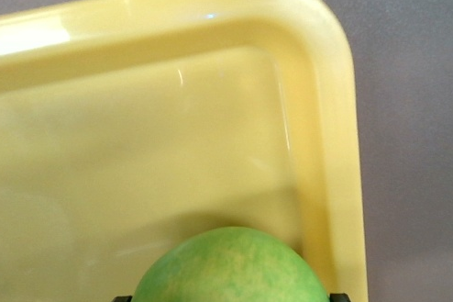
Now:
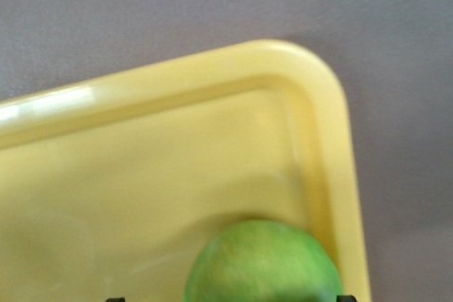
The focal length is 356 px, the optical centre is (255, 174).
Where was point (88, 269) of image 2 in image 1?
[30, 262]
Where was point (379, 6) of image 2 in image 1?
out of view
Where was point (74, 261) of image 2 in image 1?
[13, 251]
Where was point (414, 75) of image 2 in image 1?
[439, 38]
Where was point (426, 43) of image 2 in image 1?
out of view
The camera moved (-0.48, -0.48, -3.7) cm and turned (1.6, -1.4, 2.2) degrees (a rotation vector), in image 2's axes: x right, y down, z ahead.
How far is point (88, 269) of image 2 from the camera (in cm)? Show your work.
Match in image 1: (30, 262)
Lens distortion: small
Corrected for the turn = (30, 262) rotated by (-1.6, 1.4, -2.2) degrees = (44, 280)
Parallax in x = 44 − 88 = -44 px
Pixels from centre = 44 − 255 = -211 px
Depth = (focal length × move right − pixels from centre × move ahead) ÷ parallax = (356 × (-0.48) − (-211) × (-3.7)) ÷ (-44) = (-170.88 − 780.7) ÷ (-44) = -951.58 ÷ (-44) = 21.6 cm
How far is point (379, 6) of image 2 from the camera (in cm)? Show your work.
Match in image 1: out of view, so can't triangulate
Estimated depth ≈ 17.4 cm
